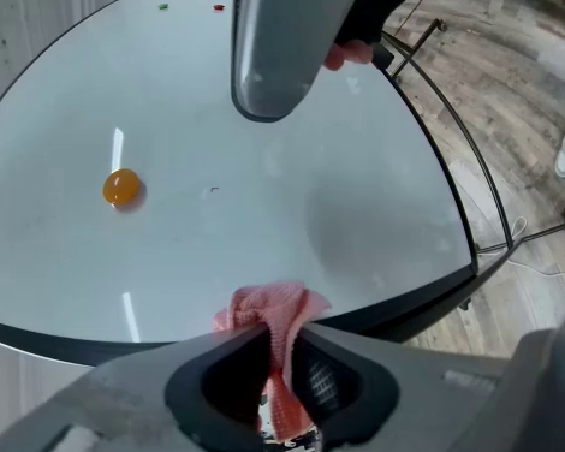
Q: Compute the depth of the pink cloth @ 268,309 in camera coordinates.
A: About 108 mm.
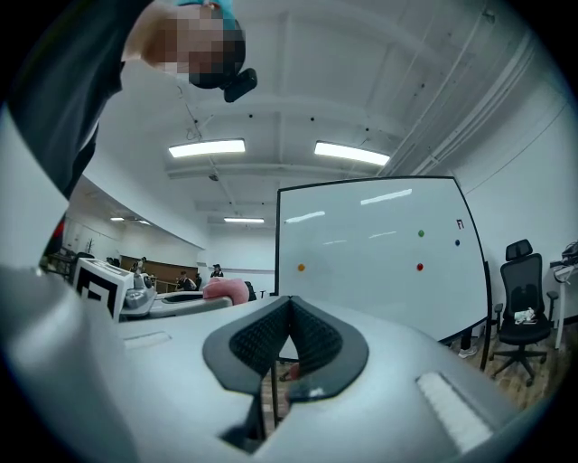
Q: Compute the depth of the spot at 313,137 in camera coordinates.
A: About 2130 mm.
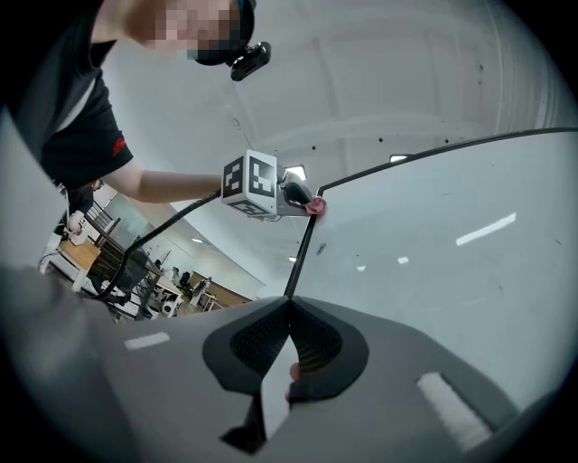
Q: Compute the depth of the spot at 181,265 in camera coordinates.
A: About 4515 mm.
